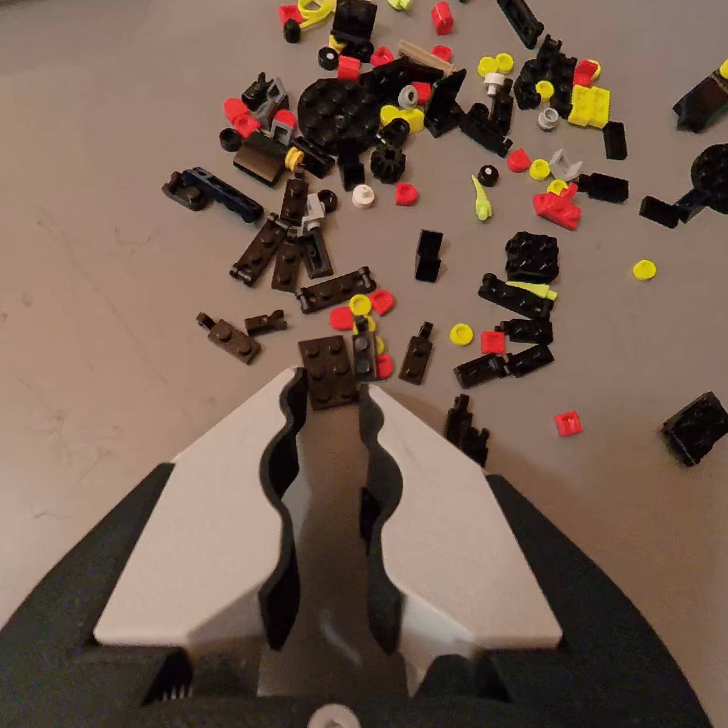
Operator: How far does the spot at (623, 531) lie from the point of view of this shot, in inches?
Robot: around 6.3 inches
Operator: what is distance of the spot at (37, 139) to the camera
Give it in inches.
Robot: around 6.4 inches
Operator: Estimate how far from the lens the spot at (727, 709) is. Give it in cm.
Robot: around 14.6 centimeters
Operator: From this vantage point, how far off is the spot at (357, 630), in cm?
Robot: around 13.2 centimeters
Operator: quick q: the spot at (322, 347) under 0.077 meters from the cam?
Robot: no
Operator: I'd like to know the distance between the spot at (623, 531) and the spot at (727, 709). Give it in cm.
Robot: around 6.8 centimeters
